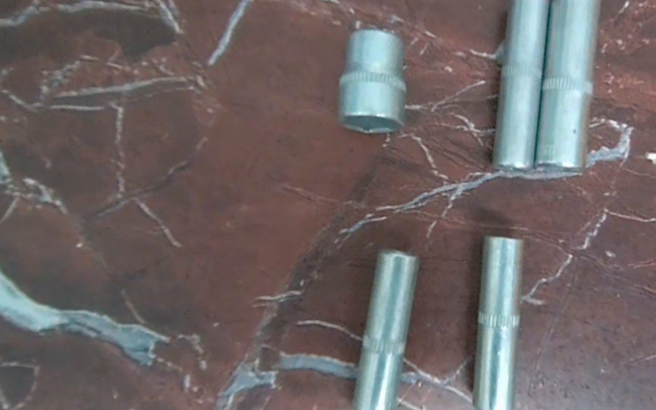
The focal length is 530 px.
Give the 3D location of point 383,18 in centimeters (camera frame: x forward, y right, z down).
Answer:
(15.5, 1.7, -5.2)

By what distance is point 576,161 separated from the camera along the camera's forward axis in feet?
0.447

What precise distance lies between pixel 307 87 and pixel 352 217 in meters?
0.037

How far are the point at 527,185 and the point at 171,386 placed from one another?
114 millimetres

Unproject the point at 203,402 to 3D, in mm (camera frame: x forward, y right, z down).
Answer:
(161, -32, 51)

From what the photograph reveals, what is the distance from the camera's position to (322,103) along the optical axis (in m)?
0.157

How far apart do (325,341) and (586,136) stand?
0.093m

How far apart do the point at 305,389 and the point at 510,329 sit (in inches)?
2.39

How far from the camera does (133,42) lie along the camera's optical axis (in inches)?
6.39

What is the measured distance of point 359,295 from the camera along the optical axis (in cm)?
15.6

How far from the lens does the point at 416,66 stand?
0.505 feet

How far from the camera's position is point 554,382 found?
150 millimetres

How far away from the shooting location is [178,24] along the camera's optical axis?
6.34 inches

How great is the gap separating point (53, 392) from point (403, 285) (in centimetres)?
9.8

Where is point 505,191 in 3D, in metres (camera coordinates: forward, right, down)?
(0.151, 0.054, -0.004)

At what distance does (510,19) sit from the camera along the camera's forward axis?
0.470 feet

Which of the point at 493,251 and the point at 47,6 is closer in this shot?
the point at 493,251

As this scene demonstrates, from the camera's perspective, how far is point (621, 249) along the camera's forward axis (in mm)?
147

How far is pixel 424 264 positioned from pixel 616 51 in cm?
8.5

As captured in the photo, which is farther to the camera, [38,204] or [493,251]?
[38,204]
